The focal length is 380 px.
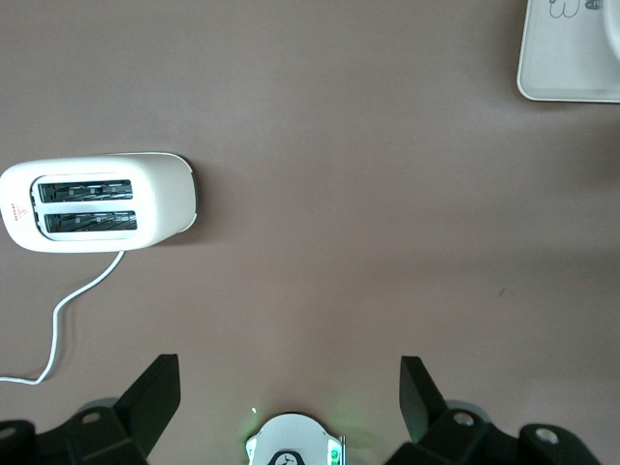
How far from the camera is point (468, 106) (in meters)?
0.600

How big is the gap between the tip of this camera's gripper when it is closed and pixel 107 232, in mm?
461

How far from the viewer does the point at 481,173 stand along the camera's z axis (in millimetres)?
623

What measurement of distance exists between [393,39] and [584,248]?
0.480 metres

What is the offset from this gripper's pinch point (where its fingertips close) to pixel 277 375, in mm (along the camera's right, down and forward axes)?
(-58, 205, 557)

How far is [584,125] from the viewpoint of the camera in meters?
0.601

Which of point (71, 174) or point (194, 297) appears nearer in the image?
point (71, 174)

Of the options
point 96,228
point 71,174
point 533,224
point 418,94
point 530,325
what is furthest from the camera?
point 530,325

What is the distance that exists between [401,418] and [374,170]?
1.591 feet

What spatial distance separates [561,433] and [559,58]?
659 mm

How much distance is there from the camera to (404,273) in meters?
0.666

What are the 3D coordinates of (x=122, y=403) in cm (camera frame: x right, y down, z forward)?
(-6.0, 5.2, 11.6)

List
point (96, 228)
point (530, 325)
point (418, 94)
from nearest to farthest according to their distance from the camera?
point (96, 228), point (418, 94), point (530, 325)

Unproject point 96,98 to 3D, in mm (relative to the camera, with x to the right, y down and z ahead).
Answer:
(-360, -230, 618)

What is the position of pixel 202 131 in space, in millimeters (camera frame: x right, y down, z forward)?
(-183, -176, 624)

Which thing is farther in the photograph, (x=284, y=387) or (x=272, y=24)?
(x=284, y=387)

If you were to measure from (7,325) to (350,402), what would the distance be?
679mm

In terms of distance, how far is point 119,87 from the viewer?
24.13 inches

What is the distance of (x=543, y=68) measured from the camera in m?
0.578

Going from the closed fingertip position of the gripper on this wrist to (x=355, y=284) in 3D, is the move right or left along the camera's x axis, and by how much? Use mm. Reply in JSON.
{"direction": "right", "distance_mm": 86}

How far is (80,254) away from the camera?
679mm

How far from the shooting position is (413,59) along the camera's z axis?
1.927 feet

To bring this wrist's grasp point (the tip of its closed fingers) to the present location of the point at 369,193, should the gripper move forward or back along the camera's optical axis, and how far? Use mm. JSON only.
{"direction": "forward", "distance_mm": 472}

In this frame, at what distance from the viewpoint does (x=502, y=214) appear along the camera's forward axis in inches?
25.07

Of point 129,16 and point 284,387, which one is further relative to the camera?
point 284,387

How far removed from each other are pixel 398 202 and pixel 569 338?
1.342 ft

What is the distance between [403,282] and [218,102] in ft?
1.446
